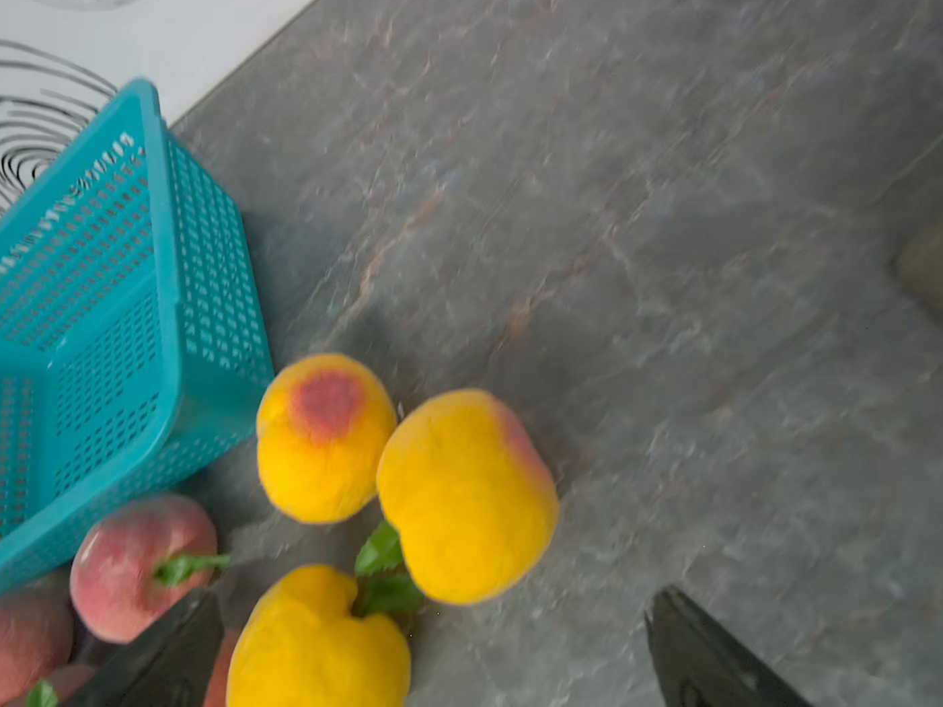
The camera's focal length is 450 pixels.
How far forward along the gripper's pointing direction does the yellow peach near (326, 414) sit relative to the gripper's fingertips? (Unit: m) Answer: About 0.106 metres, forward only.
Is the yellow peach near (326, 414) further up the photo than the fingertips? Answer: Yes.
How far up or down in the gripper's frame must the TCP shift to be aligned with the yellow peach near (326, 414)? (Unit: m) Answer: Go 0.051 metres down.
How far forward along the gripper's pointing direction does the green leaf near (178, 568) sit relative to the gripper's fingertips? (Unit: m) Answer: About 0.108 metres, forward only.
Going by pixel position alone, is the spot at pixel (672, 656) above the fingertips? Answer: No.
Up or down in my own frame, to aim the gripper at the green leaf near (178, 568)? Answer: It's down.
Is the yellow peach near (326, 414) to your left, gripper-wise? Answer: yes
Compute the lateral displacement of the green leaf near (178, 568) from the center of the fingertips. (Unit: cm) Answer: About 15.3 centimetres to the left, I think.
